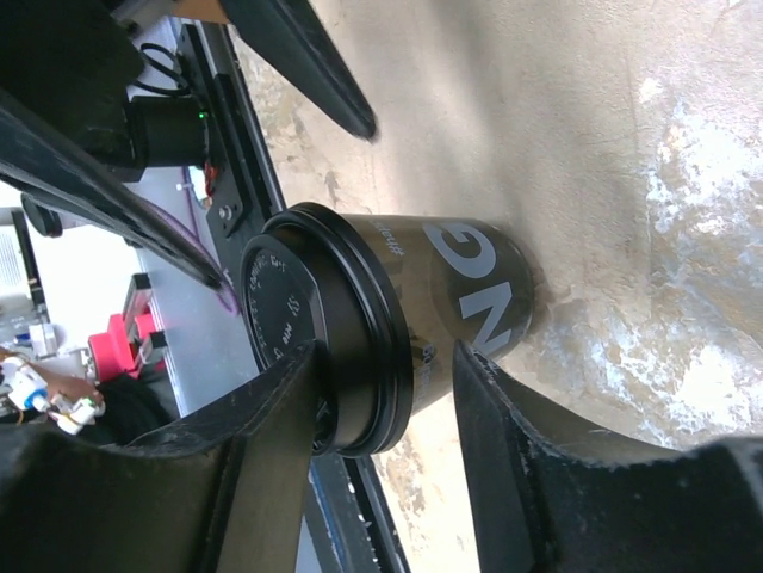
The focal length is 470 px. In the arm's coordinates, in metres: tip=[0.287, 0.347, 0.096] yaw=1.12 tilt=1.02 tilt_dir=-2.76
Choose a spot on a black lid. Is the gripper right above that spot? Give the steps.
Black lid: pixel (316, 283)
Where the gripper would land: (503, 313)
Error right in the image: about -0.003 m
Error up in the image: about 0.025 m
Image right, in the arm's axes = (cos(yaw), sin(yaw)) = (cos(1.12), sin(1.12)) = (0.436, 0.900)
Image up, in the arm's axes = (-sin(yaw), cos(yaw)) = (-0.900, 0.436)
Move = error right * image right + error up * image up = -0.003 * (0.436, 0.900) + 0.025 * (-0.900, 0.436) = (-0.024, 0.008) m
New position = tip + move = (0.287, 0.347) + (-0.024, 0.008) = (0.263, 0.355) m
Length of the move = sqrt((-0.024)^2 + 0.008^2) = 0.025 m
Lined up (within 0.02 m)? 0.025 >= 0.02, so no
